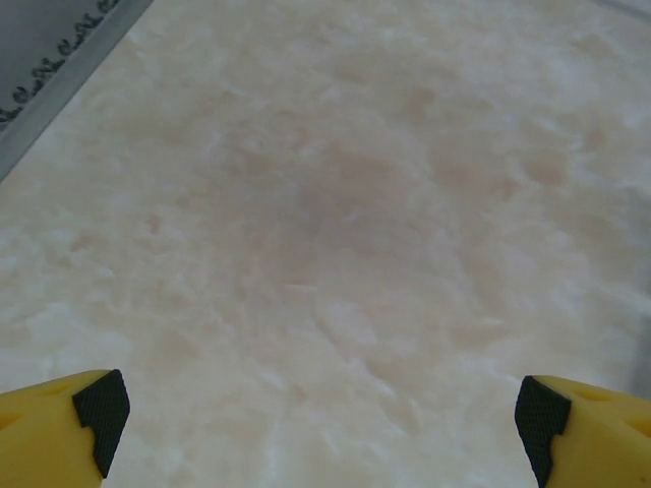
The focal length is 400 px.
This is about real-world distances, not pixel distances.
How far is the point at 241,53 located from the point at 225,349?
0.769 feet

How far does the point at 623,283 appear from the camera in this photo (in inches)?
11.15

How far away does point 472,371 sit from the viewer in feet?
0.837

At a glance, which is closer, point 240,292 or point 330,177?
point 240,292

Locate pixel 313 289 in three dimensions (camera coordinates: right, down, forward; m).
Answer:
(-0.003, 0.028, 0.265)

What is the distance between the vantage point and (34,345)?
9.43 inches

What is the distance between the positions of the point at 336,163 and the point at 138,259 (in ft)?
0.502

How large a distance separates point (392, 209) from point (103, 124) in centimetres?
22.1

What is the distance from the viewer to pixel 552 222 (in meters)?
0.295

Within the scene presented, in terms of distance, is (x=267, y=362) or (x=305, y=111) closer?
(x=267, y=362)

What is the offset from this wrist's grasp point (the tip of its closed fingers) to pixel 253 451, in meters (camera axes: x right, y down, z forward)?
(-0.038, 0.084, 0.137)

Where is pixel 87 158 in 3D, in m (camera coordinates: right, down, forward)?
(-0.165, -0.064, 0.283)

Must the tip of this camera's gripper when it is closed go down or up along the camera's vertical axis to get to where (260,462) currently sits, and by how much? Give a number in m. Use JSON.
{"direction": "down", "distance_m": 0.089}

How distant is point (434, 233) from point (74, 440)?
25.0 centimetres

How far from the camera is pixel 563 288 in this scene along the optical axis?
0.279m

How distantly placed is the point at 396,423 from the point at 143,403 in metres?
0.151

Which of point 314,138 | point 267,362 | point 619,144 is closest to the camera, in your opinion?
point 267,362

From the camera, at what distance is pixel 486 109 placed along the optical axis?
0.325m

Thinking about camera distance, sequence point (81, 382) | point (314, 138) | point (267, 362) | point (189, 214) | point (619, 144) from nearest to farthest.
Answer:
point (81, 382) < point (267, 362) < point (189, 214) < point (314, 138) < point (619, 144)

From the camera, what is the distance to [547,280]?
0.280 m

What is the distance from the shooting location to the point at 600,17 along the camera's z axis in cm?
36.9

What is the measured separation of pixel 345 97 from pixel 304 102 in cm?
3.3

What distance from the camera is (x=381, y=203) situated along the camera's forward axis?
28.9 cm

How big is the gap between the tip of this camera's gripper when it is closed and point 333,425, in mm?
162

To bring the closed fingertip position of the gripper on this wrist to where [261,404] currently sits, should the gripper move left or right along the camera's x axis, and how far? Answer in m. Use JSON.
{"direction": "left", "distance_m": 0.035}

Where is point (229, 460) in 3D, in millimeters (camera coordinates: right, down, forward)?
(-51, 122, 228)

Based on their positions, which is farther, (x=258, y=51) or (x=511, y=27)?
(x=511, y=27)
